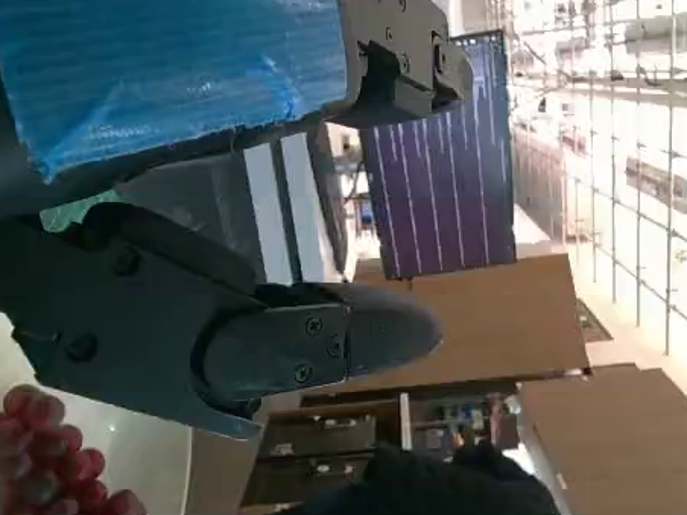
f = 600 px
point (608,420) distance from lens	3.2 m
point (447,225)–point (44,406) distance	1.2 m
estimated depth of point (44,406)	0.3 m
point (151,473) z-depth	0.4 m
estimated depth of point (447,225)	1.5 m
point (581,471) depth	2.9 m
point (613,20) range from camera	4.7 m
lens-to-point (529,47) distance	4.9 m
